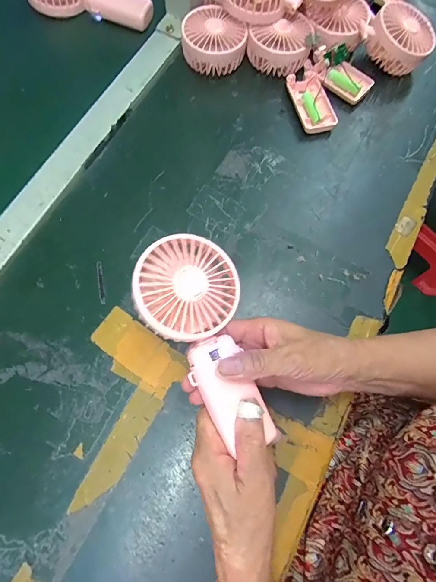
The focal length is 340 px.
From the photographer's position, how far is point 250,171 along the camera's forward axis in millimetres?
435

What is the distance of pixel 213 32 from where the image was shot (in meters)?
0.454

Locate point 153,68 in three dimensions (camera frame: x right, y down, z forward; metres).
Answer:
(-0.090, -0.308, 0.474)

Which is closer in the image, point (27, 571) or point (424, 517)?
point (424, 517)

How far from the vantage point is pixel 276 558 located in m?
0.305

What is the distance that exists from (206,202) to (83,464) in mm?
311

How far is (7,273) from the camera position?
1.241 ft

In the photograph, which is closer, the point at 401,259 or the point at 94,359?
the point at 94,359

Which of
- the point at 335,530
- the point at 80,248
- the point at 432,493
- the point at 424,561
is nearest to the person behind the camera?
the point at 424,561

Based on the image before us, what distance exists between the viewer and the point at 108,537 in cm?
30.5

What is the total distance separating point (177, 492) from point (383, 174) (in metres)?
0.439

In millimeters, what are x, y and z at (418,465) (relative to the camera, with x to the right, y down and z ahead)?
(145, 125, 246)

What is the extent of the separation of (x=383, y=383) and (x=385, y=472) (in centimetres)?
7.0

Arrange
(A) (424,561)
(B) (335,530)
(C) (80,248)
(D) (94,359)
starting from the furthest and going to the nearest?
1. (C) (80,248)
2. (D) (94,359)
3. (B) (335,530)
4. (A) (424,561)

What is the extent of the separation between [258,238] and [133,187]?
0.168 meters

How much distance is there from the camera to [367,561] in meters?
0.234

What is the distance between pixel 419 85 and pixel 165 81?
367 millimetres

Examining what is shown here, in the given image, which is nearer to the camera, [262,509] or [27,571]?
[262,509]

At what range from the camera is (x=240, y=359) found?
0.264 metres

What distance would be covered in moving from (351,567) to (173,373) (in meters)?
0.210

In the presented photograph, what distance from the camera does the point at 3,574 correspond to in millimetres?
295

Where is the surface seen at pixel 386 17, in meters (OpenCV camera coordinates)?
(0.220, -0.357, 0.446)

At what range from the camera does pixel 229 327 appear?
0.988ft
